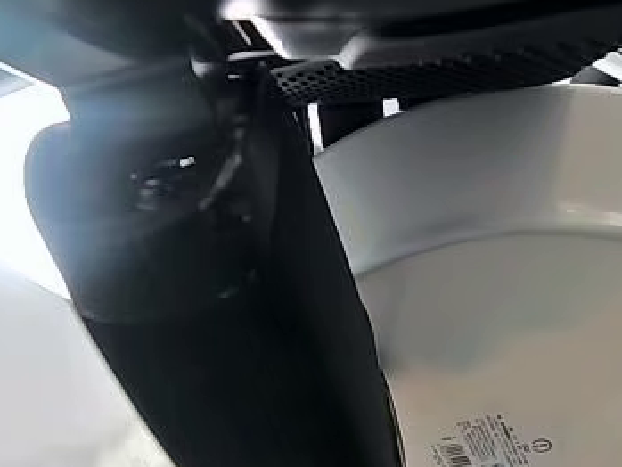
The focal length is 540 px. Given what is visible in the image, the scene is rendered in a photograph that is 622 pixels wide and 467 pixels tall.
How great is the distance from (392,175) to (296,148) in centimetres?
4.2

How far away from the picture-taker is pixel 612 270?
0.096 metres

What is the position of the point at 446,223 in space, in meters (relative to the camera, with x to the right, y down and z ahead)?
(0.026, -0.002, 0.100)

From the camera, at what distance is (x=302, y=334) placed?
6.4 cm

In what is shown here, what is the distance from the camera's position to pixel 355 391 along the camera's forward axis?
0.246 feet

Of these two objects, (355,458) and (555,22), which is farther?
(355,458)

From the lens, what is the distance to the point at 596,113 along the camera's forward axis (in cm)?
9.5

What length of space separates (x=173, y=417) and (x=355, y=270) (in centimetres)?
4.9

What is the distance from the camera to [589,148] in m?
0.094

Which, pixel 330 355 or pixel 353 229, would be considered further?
pixel 353 229

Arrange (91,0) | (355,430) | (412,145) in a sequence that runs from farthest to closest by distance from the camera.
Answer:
(412,145) > (355,430) > (91,0)

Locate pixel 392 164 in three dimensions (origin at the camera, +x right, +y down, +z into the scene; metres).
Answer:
(0.016, -0.014, 0.106)

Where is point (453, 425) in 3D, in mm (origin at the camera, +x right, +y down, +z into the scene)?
(37, 50, 136)

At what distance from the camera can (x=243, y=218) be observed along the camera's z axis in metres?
0.056

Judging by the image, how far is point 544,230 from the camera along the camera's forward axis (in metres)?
0.092

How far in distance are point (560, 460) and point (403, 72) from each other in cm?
11.8

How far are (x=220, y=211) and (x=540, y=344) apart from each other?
3.42 inches

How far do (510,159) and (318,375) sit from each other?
5.6cm

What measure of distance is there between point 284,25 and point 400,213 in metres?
0.055

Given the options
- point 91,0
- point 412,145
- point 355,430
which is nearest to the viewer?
point 91,0

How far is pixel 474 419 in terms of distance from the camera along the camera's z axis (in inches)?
5.29

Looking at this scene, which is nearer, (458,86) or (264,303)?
(264,303)

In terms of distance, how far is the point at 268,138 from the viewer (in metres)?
0.062
